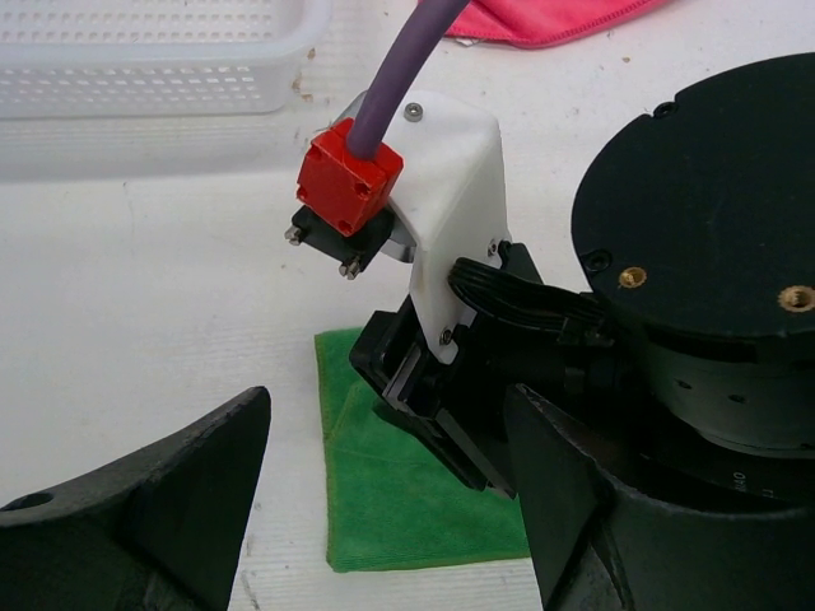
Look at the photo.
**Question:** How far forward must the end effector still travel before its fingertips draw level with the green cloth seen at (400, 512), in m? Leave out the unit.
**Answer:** 0.030

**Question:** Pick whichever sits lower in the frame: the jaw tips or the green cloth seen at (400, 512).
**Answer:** the green cloth seen at (400, 512)

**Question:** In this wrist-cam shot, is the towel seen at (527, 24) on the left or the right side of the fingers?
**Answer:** right

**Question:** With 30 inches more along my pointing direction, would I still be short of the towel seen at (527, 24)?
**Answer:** no

